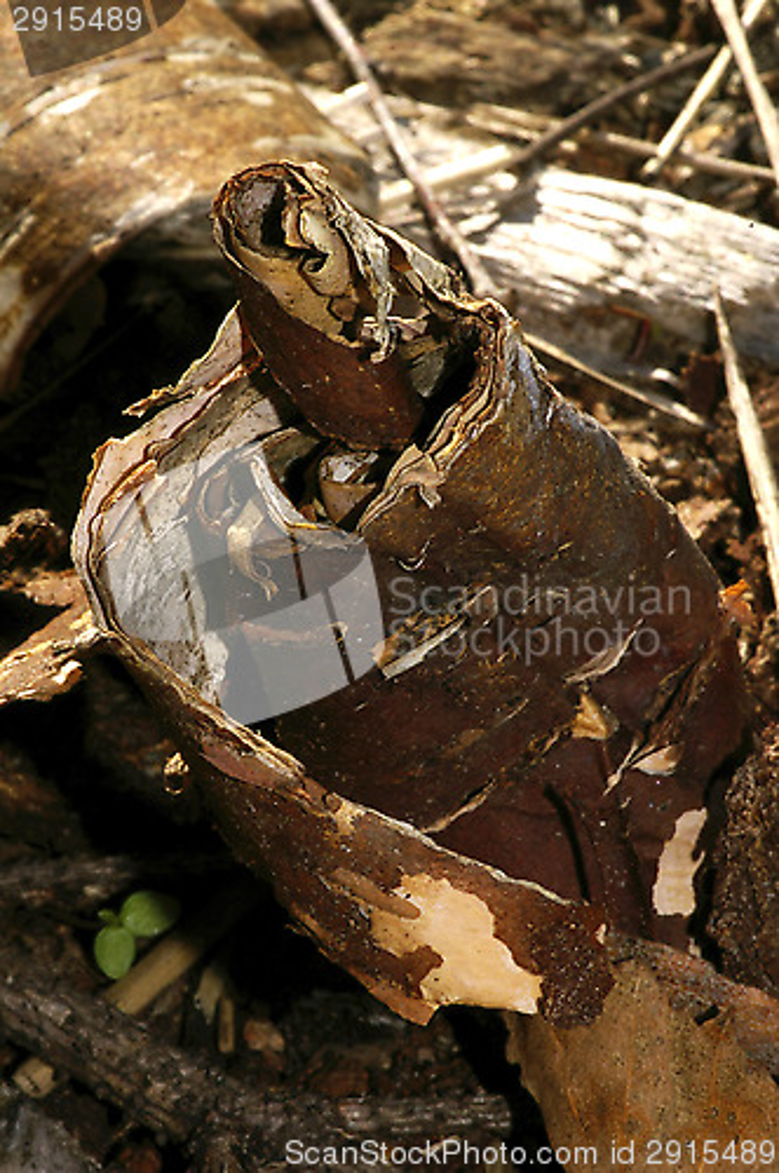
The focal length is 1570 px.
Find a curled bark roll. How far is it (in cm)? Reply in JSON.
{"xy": [428, 622], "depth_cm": 17.3}
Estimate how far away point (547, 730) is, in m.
0.183
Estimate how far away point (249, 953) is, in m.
0.223
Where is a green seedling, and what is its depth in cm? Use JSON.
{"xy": [132, 927], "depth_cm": 22.2}
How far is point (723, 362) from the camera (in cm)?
25.3
